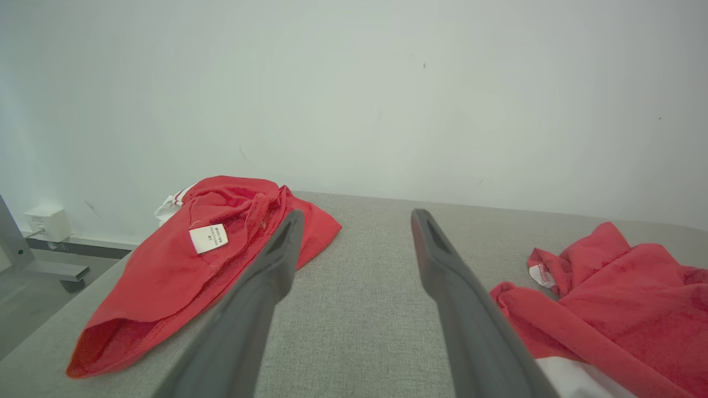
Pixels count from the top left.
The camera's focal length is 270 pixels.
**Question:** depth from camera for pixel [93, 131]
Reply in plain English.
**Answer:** Its depth is about 0.650 m.

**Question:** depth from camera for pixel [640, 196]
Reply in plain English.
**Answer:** Its depth is about 0.655 m.

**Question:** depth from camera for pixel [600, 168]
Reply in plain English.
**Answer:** Its depth is about 0.634 m.

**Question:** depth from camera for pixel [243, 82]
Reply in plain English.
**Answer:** Its depth is about 0.591 m.

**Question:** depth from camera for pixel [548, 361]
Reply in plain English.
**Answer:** Its depth is about 0.203 m.

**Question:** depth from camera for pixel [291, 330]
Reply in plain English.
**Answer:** Its depth is about 0.243 m.

